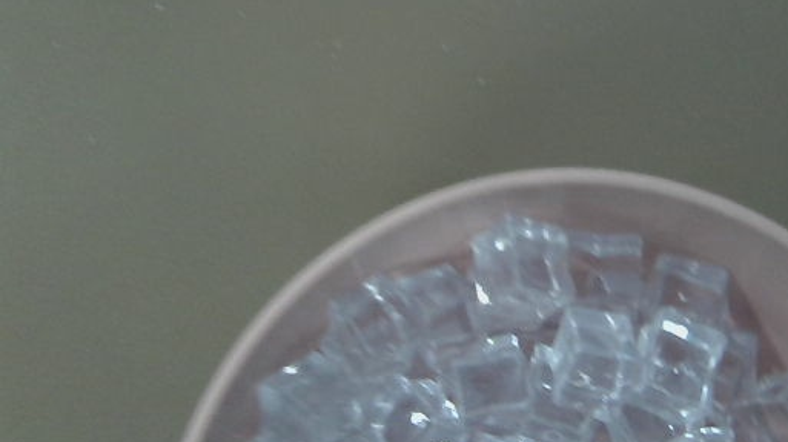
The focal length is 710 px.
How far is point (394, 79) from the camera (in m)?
0.287
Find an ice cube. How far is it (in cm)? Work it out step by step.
Position in the image: (524, 286)
Endpoints: (522, 218), (522, 329)
Span in the image = 329 - 218 = 111 px
Physical span ≈ 3.4 cm
Distance from the camera = focal length × physical span / span in the image = 710 × 3.4 / 111 = 21.7 cm
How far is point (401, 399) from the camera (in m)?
0.203
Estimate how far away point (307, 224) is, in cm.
27.8
